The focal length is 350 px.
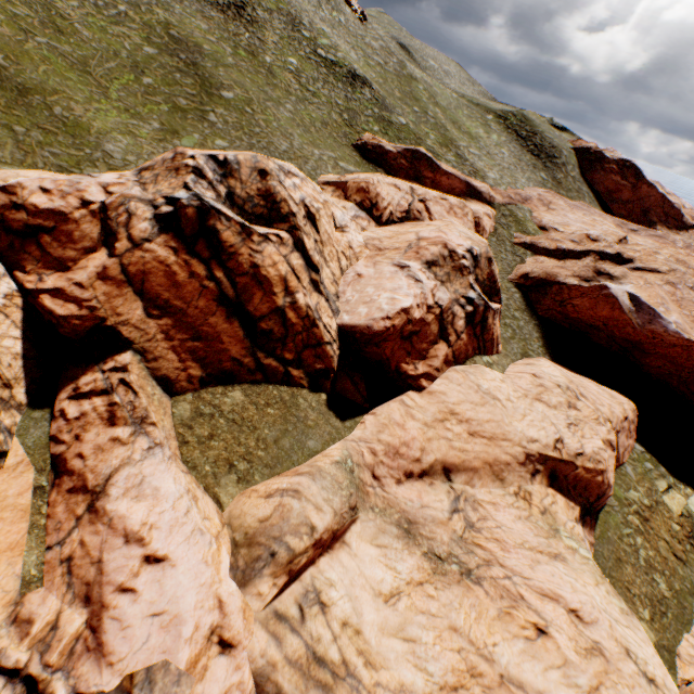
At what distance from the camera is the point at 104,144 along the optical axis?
2212 centimetres

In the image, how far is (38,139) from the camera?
20266 millimetres

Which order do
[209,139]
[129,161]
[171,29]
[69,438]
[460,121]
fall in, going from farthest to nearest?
1. [460,121]
2. [171,29]
3. [209,139]
4. [129,161]
5. [69,438]

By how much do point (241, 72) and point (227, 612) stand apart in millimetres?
42710

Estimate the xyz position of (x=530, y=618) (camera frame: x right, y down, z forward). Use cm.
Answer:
(682, 1008, 1288)

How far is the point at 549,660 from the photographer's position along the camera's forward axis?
11.8 m

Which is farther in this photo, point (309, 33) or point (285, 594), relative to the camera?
point (309, 33)

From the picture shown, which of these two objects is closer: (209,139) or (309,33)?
(209,139)

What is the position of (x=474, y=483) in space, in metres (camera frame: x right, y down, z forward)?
(6.92, 7.39, 18.84)

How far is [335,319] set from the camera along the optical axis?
20844 mm

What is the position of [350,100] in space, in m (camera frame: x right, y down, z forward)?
(0.46, -29.66, 41.72)

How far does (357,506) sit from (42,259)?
17020 millimetres

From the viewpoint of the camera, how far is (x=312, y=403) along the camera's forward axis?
1875 cm

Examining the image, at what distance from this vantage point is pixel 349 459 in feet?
55.7

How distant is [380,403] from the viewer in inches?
822

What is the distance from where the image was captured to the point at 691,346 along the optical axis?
29.2 m

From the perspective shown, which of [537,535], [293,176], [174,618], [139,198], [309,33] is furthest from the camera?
[309,33]

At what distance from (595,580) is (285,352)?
17262mm

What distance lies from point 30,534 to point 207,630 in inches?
279

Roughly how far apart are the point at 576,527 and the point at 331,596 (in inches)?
538

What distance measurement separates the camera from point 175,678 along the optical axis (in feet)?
32.1

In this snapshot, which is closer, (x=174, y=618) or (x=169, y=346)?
(x=174, y=618)

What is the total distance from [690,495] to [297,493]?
32.2 metres
